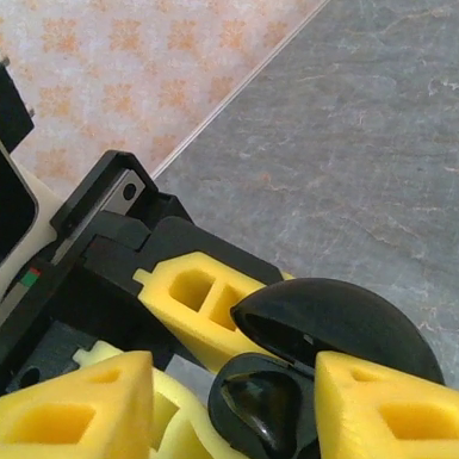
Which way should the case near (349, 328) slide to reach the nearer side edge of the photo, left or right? right
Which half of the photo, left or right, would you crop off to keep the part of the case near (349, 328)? left
